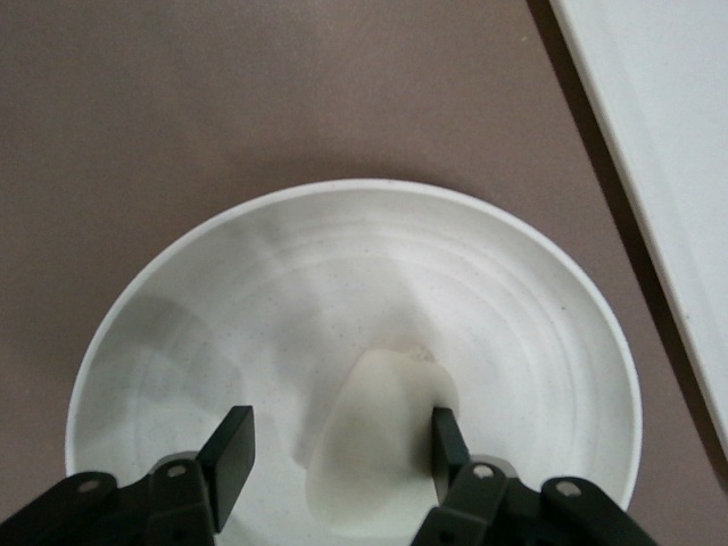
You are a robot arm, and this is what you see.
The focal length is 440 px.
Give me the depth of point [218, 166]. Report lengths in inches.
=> 5.9 in
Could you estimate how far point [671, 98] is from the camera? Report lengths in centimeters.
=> 15.3 cm
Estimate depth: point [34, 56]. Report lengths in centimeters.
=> 13.9 cm
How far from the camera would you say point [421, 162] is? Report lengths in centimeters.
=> 15.5 cm
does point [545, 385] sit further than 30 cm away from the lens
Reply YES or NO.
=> NO
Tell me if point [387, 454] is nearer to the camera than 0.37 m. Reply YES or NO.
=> YES
